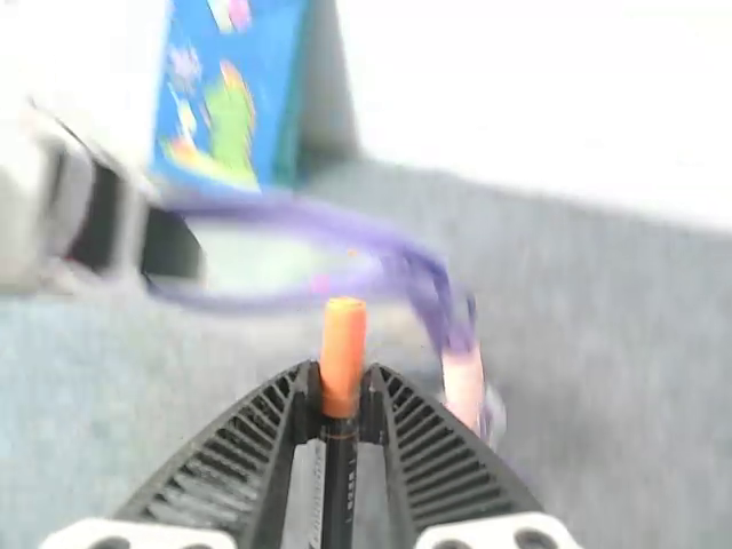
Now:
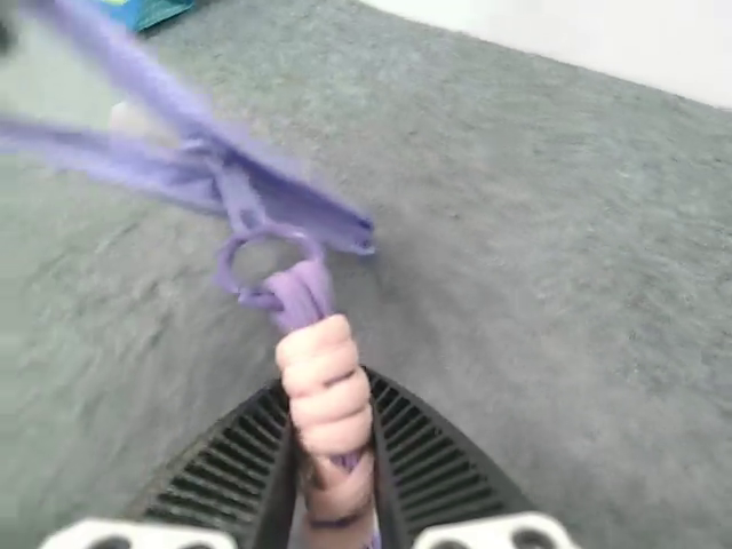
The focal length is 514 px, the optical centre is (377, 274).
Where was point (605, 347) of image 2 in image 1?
[704, 491]
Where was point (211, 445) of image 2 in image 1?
on the gripper
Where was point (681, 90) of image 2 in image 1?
out of view
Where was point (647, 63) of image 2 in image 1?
[707, 209]
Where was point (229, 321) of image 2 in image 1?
hidden
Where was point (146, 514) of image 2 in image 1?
on the gripper
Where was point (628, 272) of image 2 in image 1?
[717, 413]
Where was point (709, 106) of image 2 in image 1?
out of view
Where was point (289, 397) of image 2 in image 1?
on the gripper
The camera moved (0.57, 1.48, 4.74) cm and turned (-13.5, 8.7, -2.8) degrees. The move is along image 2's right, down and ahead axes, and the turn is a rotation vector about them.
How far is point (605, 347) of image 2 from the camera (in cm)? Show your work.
Same point in image 1: (704, 491)
Lens distortion: small
Without the rotation = (704, 491) rotated by (13.5, -8.7, 2.8) degrees = (580, 360)
Disparity in x = 580 − 605 = -25 px
Pixels from centre = 580 − 377 = 203 px
Depth = (focal length × move right − pixels from centre × move ahead) ÷ disparity = (514 × 0.57 − 203 × 4.74) ÷ (-25) = (292.98 − 962.22) ÷ (-25) = -669.24 ÷ (-25) = 26.8 cm
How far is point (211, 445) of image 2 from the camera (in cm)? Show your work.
Same point in image 1: it moves with the camera, so can't triangulate
Depth by eye ≈ 9.2 cm
